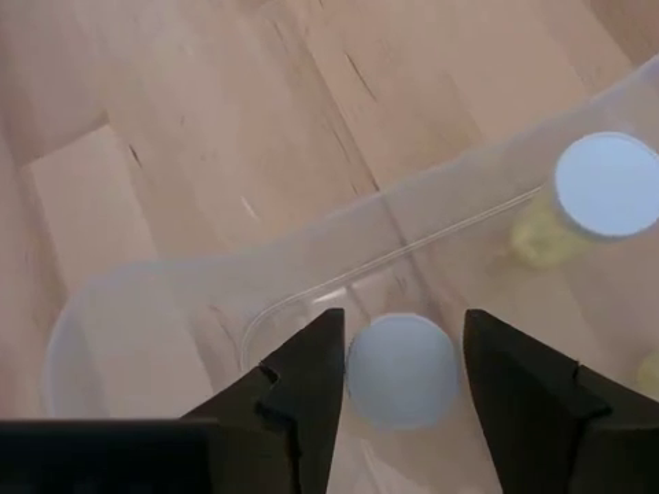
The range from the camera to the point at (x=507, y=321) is 0.156 m.
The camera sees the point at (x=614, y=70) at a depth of 0.167 m.
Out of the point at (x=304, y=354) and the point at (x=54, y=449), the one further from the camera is the point at (x=304, y=354).
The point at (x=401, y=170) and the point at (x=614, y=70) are 0.094 m apart.
